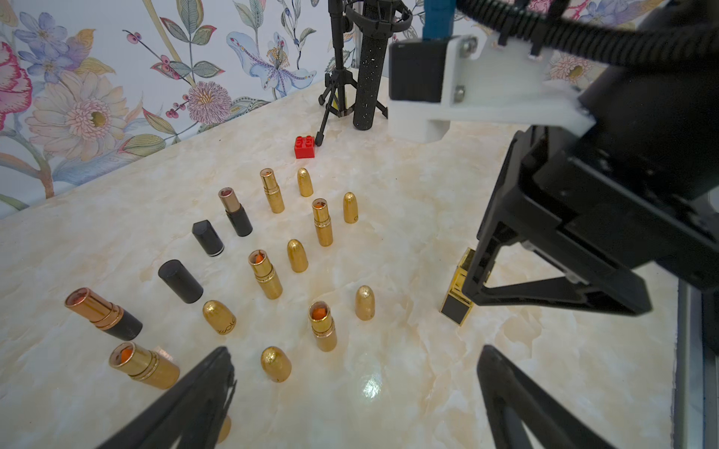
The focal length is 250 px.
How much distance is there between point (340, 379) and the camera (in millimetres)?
215

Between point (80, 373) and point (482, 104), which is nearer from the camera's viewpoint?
point (482, 104)

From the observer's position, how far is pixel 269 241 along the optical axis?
0.318 metres

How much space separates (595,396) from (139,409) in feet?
1.211

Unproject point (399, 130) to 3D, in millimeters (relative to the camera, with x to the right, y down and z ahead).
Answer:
(21, -40, 124)

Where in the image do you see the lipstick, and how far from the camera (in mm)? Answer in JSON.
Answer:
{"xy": [365, 304], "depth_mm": 234}

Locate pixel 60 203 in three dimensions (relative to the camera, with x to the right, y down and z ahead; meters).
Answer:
(-0.447, -0.020, 0.380)

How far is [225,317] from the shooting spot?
0.770ft

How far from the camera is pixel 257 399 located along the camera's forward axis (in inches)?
8.20

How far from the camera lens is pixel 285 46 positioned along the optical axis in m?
0.602

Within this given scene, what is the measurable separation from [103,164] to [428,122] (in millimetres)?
592

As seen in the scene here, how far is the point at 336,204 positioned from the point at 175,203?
0.778ft

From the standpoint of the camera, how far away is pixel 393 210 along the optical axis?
347mm

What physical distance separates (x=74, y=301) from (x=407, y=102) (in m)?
0.285

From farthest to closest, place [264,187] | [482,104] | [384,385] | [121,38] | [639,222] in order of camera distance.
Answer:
[121,38]
[264,187]
[384,385]
[482,104]
[639,222]

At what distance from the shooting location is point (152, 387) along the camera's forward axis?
0.707 feet

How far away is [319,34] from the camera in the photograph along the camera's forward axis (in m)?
0.654
